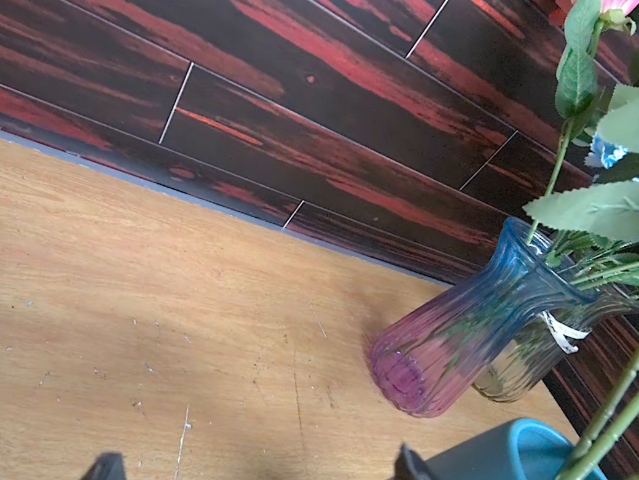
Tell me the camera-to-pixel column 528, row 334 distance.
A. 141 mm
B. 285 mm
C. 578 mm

C.

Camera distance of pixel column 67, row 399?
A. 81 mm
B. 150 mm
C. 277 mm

C.

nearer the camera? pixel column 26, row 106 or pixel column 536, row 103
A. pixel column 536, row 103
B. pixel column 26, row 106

B.

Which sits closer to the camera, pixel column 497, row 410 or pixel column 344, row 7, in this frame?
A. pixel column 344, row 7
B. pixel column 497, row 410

A.

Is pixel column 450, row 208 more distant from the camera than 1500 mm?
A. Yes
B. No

B.

